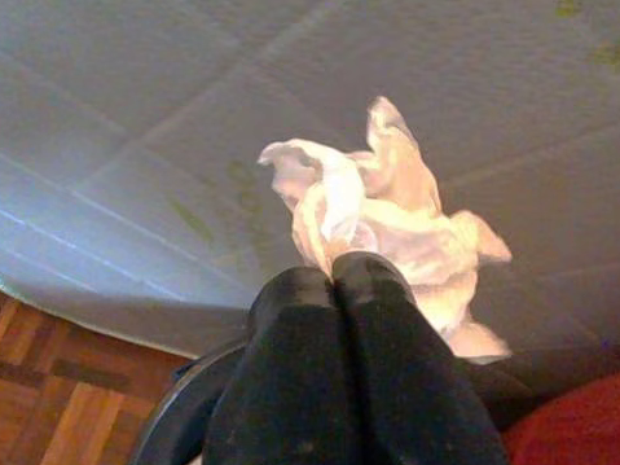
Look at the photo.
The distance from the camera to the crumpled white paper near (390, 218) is 13 cm.
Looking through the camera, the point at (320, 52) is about 20 cm away.
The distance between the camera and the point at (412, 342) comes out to 7 cm.
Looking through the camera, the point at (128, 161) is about 31 cm away.
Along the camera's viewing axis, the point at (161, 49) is 23 cm out.
